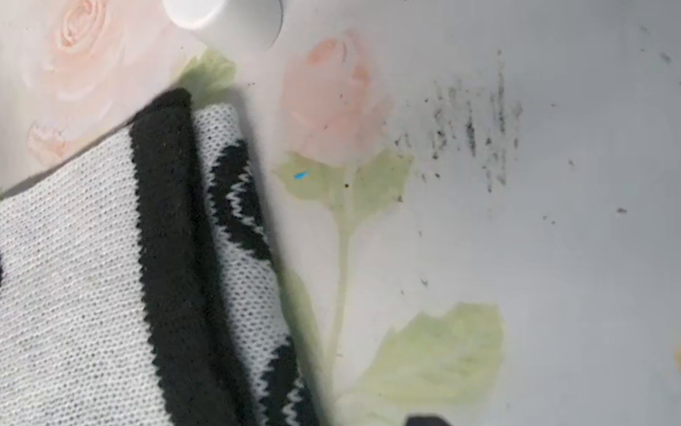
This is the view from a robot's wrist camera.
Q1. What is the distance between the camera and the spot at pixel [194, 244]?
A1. about 8.7 in

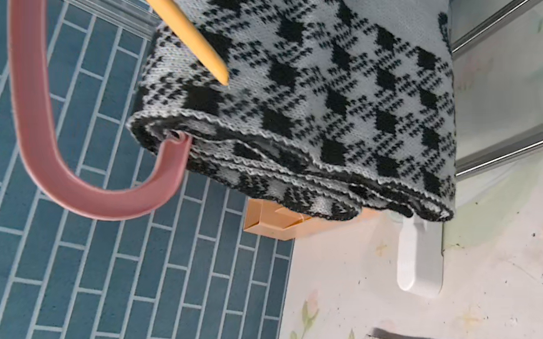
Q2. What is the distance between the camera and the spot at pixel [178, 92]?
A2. about 9.9 in

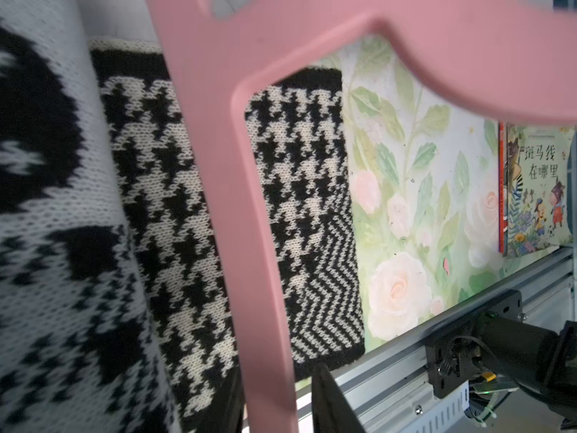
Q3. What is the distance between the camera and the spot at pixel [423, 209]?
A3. about 10.9 in

